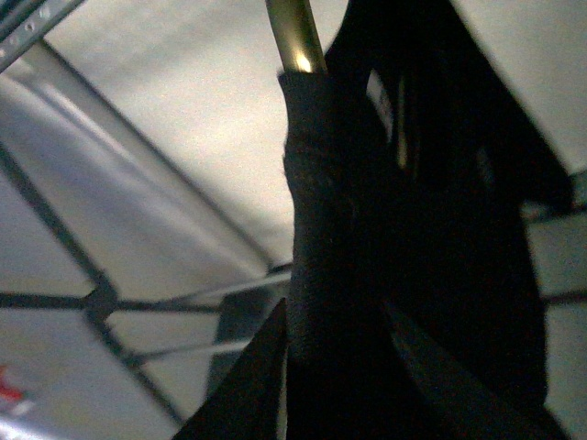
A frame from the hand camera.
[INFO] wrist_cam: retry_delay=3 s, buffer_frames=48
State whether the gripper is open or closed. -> Can't tell from this view.
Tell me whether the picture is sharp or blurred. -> The picture is blurred, especially in the background.
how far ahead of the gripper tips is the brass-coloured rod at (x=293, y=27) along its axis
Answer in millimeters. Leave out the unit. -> 35
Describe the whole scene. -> A large black shape, which looks like fabric, fills much of the middle and right of a dim, blurry view. A shiny gold-coloured rod meets it at the top. Behind it are pale surfaces and grey bars, with a bit of red at the lower left edge.
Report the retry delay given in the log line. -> The retry delay is 3 s.
